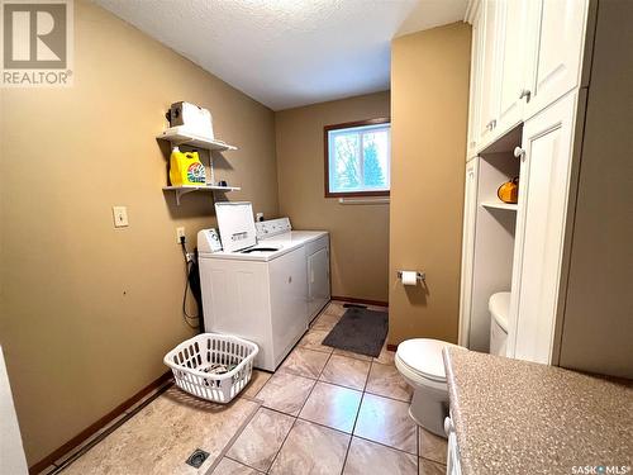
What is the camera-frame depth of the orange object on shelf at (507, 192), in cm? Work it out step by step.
Edges: (515, 177), (515, 204)
Actual size across the view ≈ 13.7 cm
Size in the image = 204 - 177 = 27 px
Focal length ≈ 250 px
Distance from the camera = focal length * actual size / size in the image = 250 * 13.7 / 27 = 126.9 cm
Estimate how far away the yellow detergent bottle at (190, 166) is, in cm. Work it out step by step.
Edges: (176, 147), (176, 186)
Actual size across the view ≈ 27.3 cm
Size in the image = 186 - 147 = 39 px
Distance from the camera = focal length * actual size / size in the image = 250 * 27.3 / 39 = 175.0 cm
